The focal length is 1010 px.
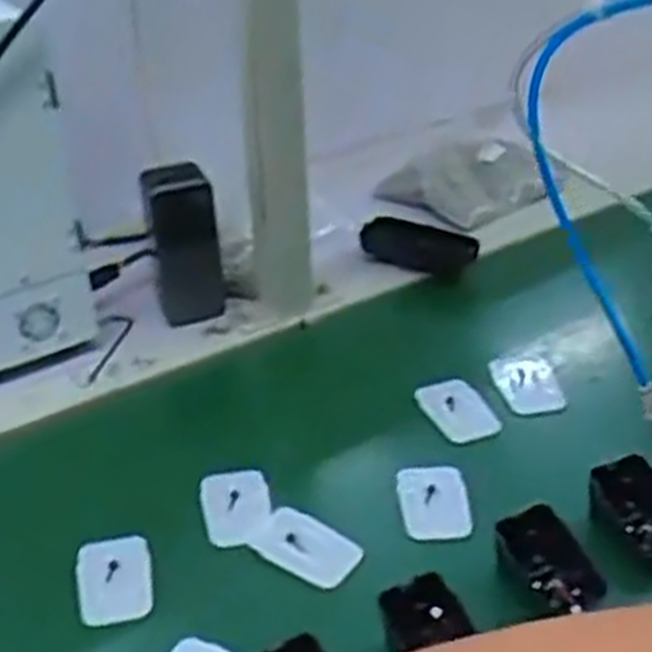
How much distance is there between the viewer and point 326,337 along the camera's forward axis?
0.875 meters

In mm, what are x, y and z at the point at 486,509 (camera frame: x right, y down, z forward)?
(112, 128, 702)

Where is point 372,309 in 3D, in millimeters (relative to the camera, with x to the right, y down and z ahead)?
(41, -15, 903)

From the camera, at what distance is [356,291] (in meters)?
0.916

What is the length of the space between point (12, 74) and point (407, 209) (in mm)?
463

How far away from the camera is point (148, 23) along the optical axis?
770 millimetres

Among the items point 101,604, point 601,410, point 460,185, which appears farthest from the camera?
point 460,185

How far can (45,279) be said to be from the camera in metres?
0.793

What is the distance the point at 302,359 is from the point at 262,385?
57 mm

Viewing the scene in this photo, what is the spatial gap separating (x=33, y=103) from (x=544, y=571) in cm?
47.7

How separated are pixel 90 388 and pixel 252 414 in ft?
0.460

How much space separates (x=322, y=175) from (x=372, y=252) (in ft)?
0.612

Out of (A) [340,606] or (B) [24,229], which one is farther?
(B) [24,229]

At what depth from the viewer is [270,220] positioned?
0.875 metres

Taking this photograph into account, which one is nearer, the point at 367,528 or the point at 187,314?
the point at 367,528

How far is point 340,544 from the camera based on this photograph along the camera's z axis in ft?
2.131

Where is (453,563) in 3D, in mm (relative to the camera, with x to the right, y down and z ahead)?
(81, 152, 642)

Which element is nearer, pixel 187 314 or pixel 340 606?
pixel 340 606

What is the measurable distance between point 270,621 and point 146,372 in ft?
0.882

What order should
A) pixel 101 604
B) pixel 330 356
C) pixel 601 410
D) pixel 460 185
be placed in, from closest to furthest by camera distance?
pixel 101 604, pixel 601 410, pixel 330 356, pixel 460 185

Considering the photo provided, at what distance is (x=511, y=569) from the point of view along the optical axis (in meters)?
0.611

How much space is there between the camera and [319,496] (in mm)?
691

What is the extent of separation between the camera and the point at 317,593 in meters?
0.626
